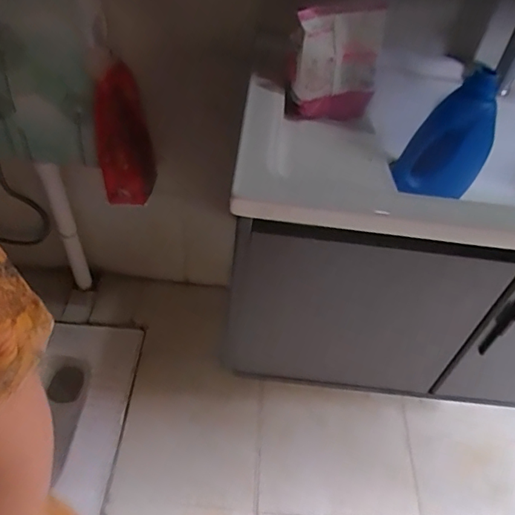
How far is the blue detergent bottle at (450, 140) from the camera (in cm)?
85.7
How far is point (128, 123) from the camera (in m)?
1.039
